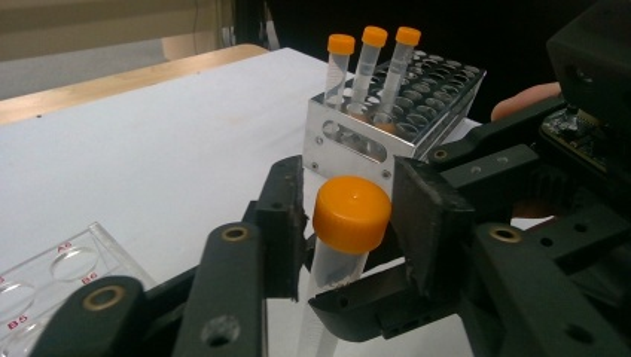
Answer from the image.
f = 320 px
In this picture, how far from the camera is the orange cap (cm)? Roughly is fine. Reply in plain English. The estimated depth of the orange cap from the camera is 8 cm.
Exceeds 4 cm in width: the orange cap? No
